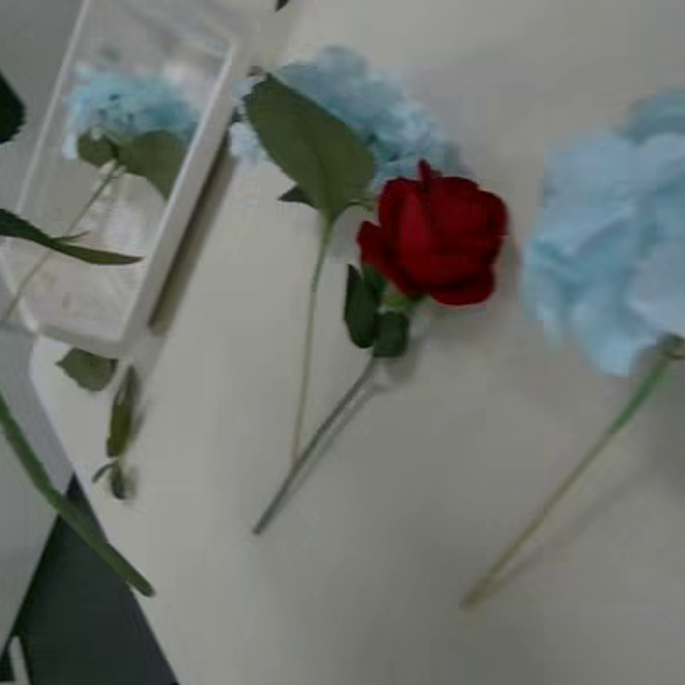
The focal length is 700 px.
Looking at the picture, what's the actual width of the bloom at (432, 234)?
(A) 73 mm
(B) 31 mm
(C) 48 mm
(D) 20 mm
A

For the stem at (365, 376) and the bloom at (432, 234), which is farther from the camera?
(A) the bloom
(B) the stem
B

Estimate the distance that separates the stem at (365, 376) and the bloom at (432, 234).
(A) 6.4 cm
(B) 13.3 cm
B

